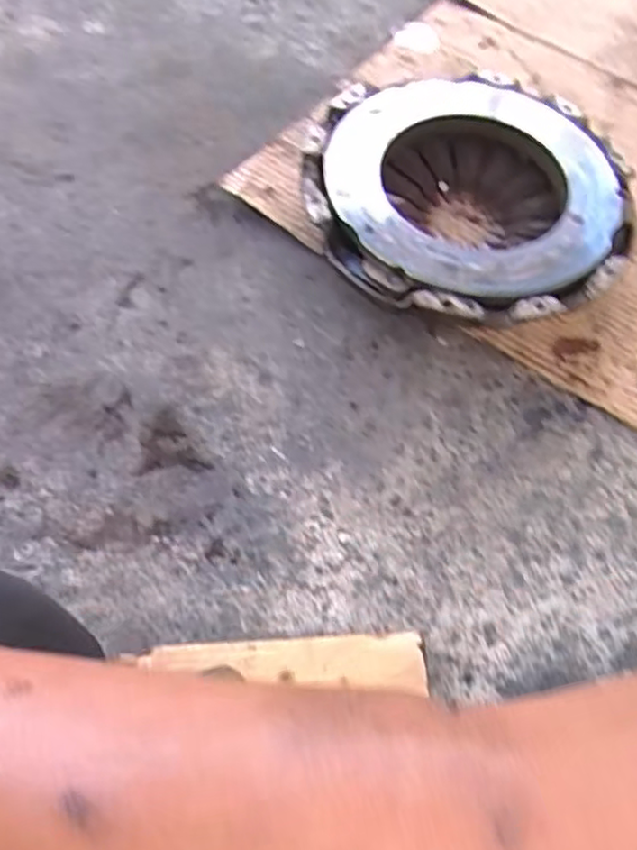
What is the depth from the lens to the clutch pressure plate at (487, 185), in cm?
63.0
